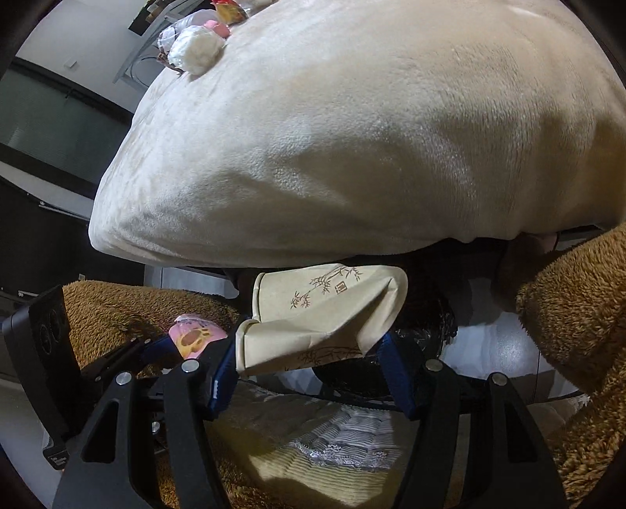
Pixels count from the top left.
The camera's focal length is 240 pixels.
Guess how far the pink packet at pixel (196, 336) is from the lens. Use centimetres. Format: JSON
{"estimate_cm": 16.0}
How far off is the patterned mat at pixel (332, 446) from whoever took this picture in centimetres? Format: JSON
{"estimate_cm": 23.6}
How much depth separates pixel (235, 147) from pixel (495, 284) in centimetres? Format: JSON
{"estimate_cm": 26.1}
What is the direct line distance between the pink packet at pixel (196, 336) and the patterned mat at pixel (332, 446) in centimetres? Format: JSON
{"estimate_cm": 22.5}
Checking: how far is pixel (276, 277) from my camera right now in centimetres? Format: JSON
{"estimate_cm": 13.1}
